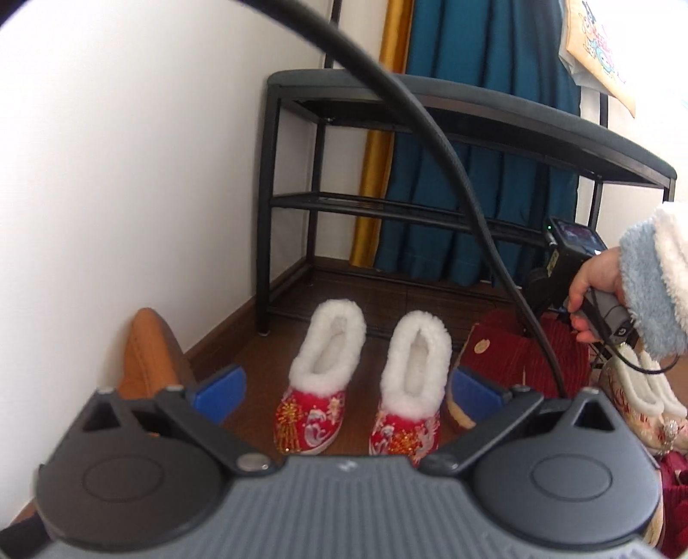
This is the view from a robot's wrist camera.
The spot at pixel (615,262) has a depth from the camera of 24.4 cm.
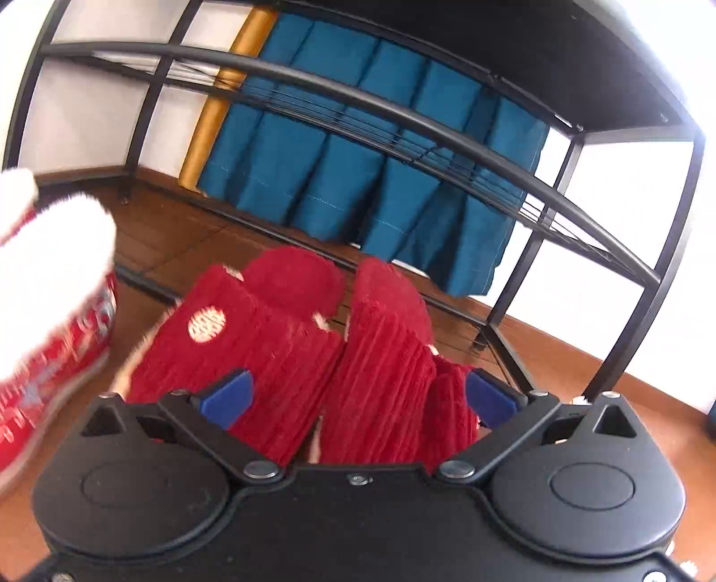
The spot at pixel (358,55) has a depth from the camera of 45.0 cm.
